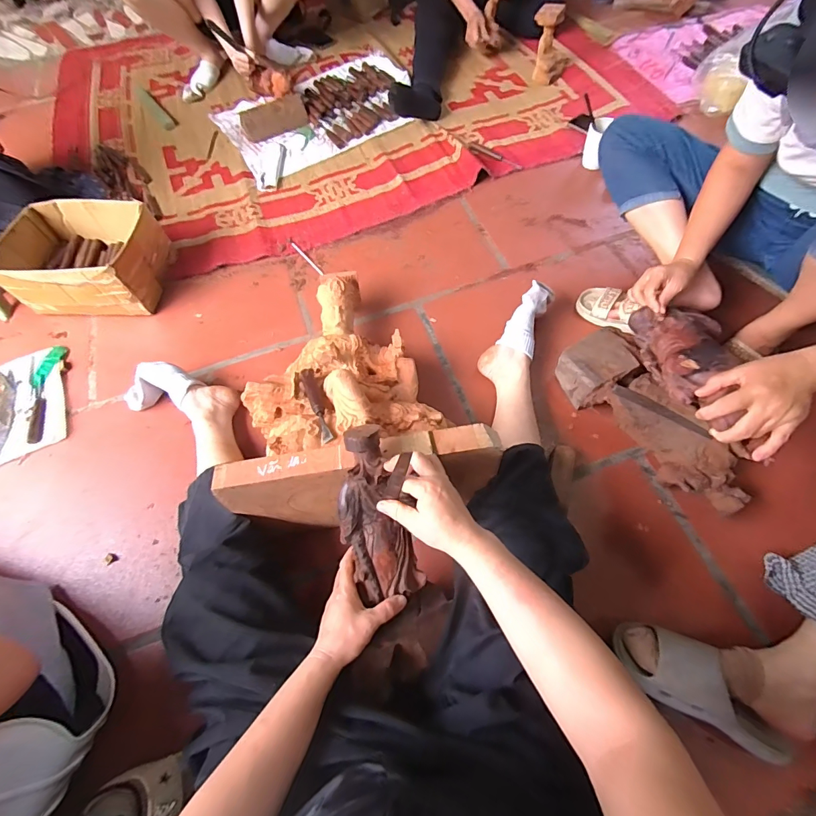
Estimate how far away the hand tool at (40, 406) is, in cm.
93.7
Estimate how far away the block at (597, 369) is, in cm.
80.7
